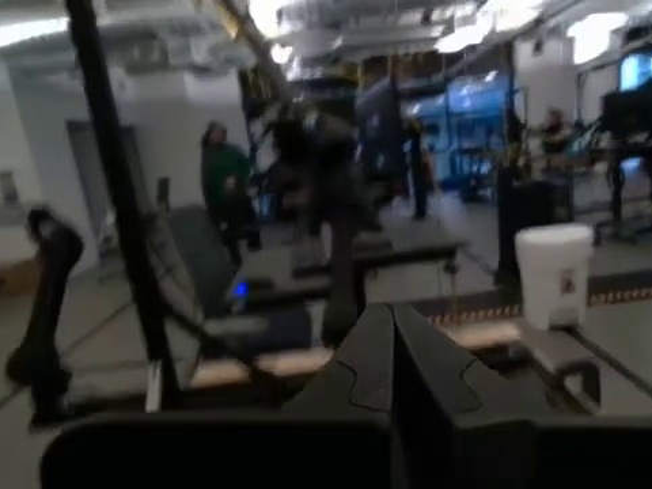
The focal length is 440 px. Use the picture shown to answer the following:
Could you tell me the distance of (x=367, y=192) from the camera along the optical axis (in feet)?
1.857

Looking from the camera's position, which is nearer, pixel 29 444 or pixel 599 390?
pixel 599 390

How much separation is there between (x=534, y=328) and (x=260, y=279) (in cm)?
210.6

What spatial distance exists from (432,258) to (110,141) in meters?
0.938

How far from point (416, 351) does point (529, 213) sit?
381.0 cm

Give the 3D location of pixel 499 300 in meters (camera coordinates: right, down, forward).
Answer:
(1.282, 0.417, 3.187)

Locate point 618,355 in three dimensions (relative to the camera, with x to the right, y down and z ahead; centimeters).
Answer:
(162.4, 61.5, 233.8)

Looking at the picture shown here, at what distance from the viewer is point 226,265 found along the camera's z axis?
6.396 ft

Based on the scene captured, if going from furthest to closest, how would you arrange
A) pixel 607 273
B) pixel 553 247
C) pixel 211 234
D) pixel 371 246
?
pixel 607 273 → pixel 553 247 → pixel 211 234 → pixel 371 246

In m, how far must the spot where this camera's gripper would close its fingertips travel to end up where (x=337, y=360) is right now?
0.037

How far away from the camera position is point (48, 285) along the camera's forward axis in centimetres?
86.0

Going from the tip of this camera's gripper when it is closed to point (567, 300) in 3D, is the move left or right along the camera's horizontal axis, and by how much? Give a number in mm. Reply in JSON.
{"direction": "right", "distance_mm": 1512}

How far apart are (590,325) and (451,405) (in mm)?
3169

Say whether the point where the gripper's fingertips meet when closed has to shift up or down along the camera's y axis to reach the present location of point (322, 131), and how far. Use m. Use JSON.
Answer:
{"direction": "up", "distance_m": 0.170}

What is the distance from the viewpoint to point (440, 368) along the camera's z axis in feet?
0.230

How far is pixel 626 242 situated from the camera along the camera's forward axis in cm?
404.4

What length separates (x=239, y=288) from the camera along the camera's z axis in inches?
55.08

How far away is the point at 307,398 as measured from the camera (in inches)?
2.42

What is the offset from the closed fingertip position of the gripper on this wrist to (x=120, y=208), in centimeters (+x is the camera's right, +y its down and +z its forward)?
(-37.6, -8.2, 68.3)

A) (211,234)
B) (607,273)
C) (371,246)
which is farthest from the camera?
(607,273)

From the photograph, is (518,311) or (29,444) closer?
(29,444)

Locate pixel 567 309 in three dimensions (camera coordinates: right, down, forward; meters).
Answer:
(1.537, 0.412, 2.715)

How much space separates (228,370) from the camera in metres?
0.994

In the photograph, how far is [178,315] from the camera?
33.55 inches

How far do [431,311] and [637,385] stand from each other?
1.345 meters

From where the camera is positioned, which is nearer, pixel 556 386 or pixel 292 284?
pixel 556 386

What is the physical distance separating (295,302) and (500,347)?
0.630 meters
